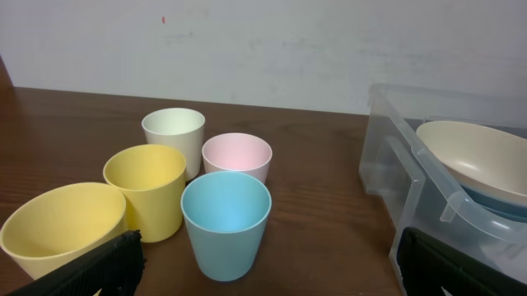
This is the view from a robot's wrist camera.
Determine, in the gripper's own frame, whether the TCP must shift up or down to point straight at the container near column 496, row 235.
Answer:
Down
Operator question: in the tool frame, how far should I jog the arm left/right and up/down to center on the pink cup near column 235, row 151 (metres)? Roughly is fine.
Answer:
0.04 m left, 0.08 m down
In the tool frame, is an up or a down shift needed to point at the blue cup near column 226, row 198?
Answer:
Down
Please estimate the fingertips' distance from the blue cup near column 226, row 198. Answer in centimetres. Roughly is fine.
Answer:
18 cm
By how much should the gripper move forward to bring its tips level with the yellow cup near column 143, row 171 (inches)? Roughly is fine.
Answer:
7 in
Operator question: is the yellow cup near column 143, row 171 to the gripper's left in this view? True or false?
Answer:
True
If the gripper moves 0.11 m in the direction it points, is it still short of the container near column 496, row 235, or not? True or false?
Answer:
False
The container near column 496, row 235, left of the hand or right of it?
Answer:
Right
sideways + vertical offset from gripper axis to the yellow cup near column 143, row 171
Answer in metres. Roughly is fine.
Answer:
0.14 m left, 0.08 m down
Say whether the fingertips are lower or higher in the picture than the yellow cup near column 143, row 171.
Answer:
Lower
